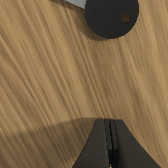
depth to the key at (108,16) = 8.0 centimetres
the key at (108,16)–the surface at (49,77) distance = 3.9 centimetres
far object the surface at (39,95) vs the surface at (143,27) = the surface at (39,95)
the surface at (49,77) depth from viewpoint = 9.8 centimetres
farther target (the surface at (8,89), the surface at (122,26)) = the surface at (8,89)
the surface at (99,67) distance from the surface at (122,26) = 2.0 centimetres
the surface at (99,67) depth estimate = 9.1 centimetres
